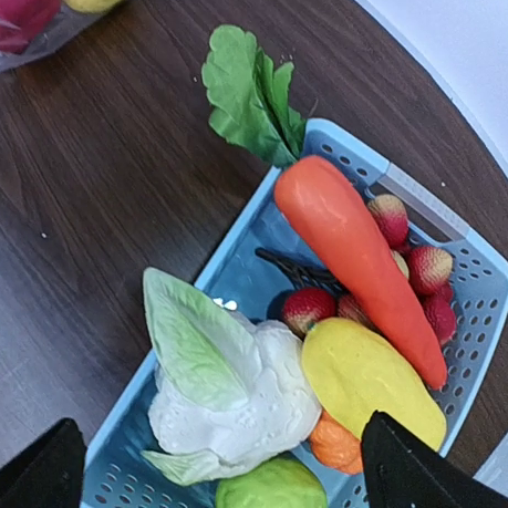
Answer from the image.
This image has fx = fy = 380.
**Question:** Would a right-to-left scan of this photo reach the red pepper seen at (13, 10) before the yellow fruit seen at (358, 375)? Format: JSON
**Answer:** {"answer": "no"}

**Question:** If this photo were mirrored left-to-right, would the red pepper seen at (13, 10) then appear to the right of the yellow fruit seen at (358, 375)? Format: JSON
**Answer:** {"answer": "yes"}

